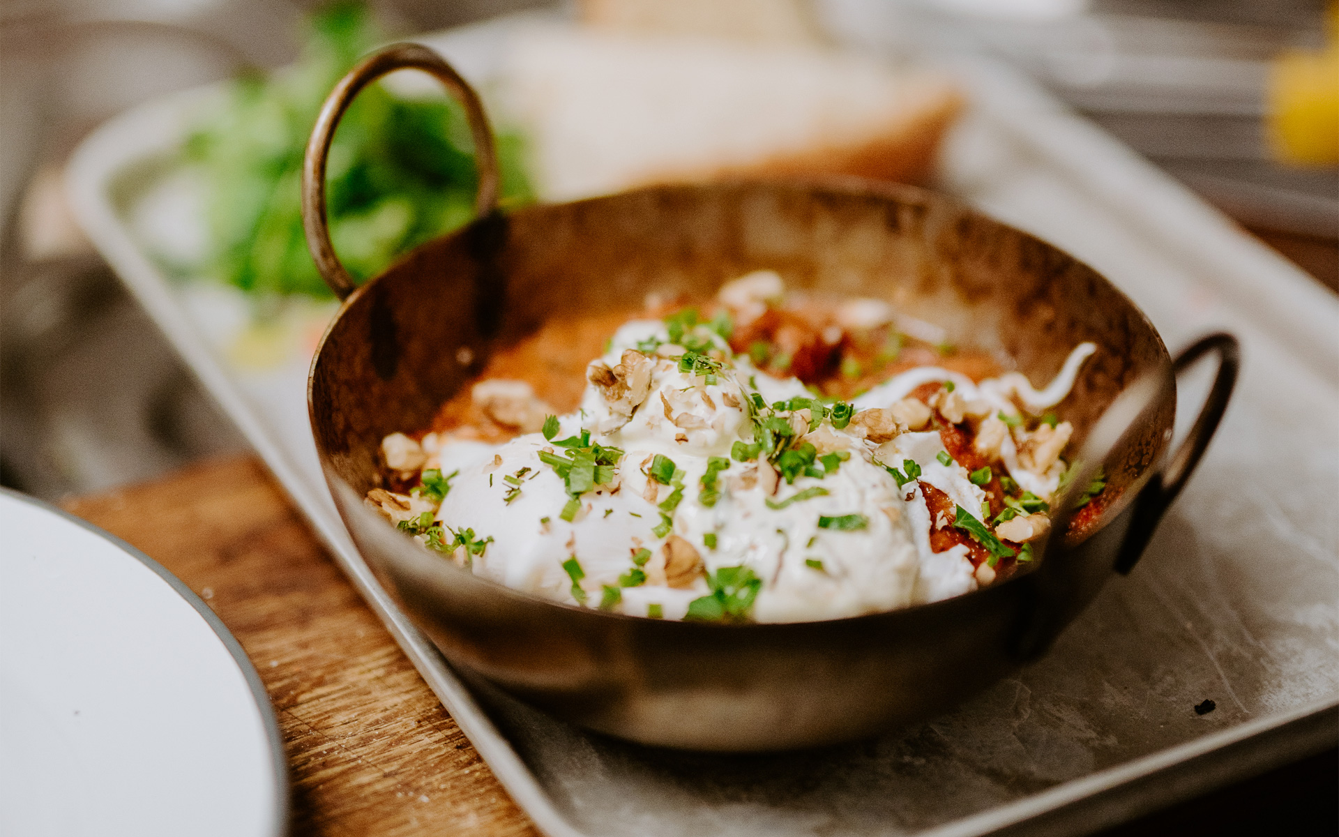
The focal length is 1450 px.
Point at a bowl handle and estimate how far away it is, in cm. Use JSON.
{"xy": [1144, 503], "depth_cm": 23.2}
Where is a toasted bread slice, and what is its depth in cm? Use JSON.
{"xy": [715, 113], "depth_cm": 43.5}
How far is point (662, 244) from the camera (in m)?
0.33
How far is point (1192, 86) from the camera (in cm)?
55.3
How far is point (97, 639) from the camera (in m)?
0.24
